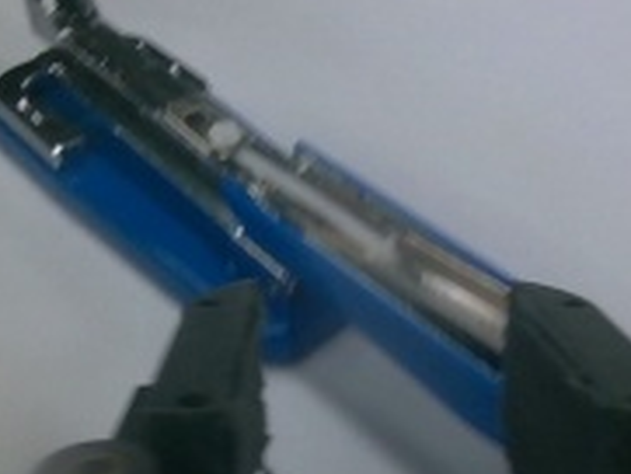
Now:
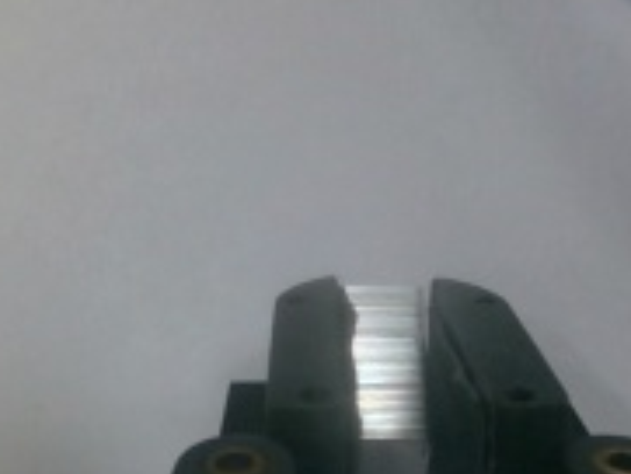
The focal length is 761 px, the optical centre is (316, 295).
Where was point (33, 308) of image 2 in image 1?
out of view
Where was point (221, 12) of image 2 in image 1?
out of view
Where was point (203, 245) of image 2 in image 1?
out of view
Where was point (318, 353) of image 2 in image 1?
on the gripper
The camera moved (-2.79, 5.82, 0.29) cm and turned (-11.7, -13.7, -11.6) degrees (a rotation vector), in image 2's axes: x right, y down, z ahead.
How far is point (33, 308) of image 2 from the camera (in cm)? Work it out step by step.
In image 1: out of view, so can't triangulate
Depth ≈ 13.0 cm
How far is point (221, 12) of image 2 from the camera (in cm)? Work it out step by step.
In image 1: out of view, so can't triangulate
Depth ≈ 16.7 cm
